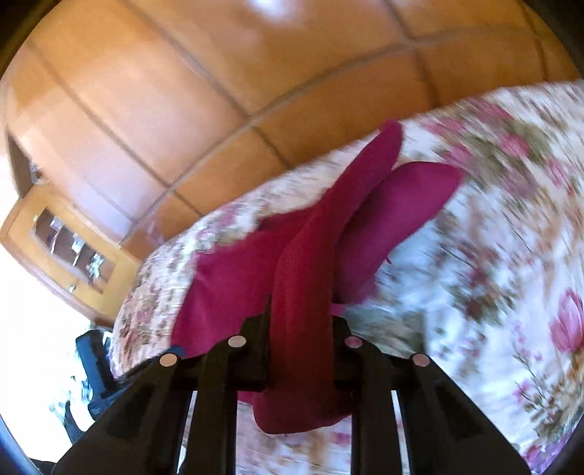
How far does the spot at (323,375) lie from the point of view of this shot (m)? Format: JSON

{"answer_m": 0.070}

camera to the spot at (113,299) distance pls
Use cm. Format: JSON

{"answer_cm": 170.7}

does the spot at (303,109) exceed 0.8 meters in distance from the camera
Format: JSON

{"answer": false}

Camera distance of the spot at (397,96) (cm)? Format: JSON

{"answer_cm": 34.4}

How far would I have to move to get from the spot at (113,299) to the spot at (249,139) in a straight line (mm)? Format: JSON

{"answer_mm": 2266}

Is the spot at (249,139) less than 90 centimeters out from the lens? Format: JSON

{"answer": true}

